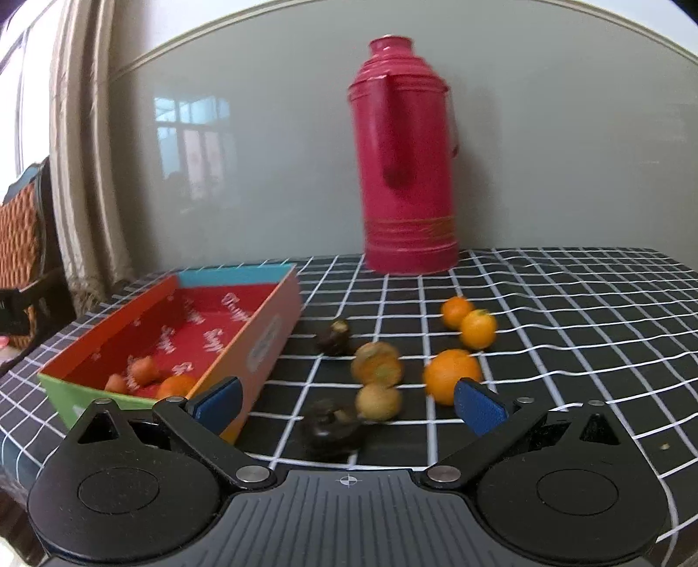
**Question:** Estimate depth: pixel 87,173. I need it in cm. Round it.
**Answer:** 51 cm

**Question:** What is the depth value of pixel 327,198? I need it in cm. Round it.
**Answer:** 57 cm

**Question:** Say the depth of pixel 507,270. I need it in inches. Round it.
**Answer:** 17 in

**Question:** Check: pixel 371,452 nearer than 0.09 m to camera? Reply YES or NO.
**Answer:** NO

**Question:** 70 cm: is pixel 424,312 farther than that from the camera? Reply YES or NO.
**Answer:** NO

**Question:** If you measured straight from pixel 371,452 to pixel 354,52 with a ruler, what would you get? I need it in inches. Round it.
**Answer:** 24 in

